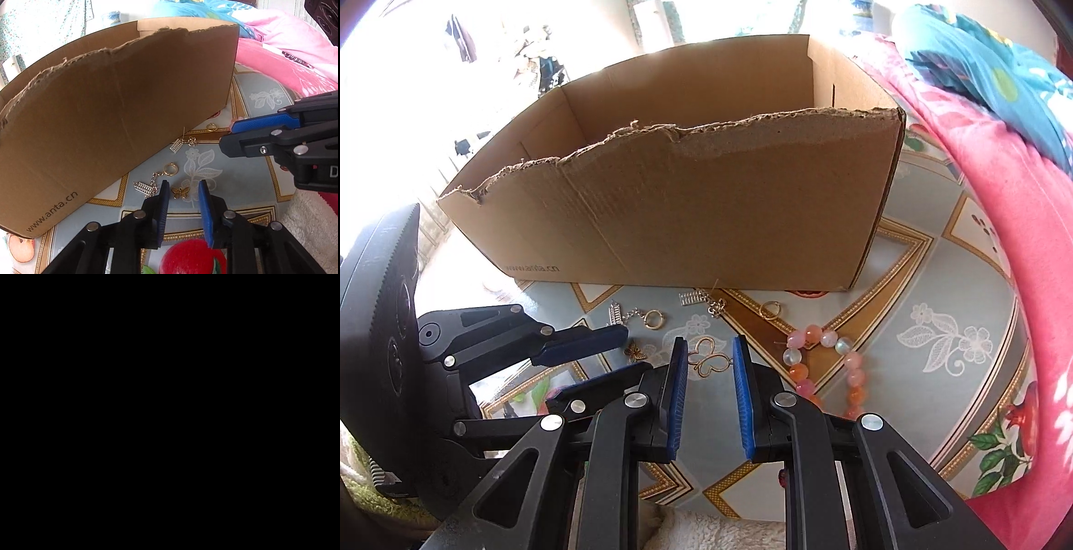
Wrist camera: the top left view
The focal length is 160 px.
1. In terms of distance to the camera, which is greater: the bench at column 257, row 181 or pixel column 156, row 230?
The bench at column 257, row 181
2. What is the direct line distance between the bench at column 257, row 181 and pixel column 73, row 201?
About 15.8 cm
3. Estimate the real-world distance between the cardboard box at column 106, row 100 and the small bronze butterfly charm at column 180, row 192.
About 8.6 cm
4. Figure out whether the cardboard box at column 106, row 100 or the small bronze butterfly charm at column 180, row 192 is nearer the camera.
The cardboard box
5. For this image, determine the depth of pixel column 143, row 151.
About 12.8 cm
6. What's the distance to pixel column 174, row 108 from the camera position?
About 12.4 cm
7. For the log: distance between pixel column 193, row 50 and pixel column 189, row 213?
About 12.0 cm
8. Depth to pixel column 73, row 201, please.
About 10.1 cm
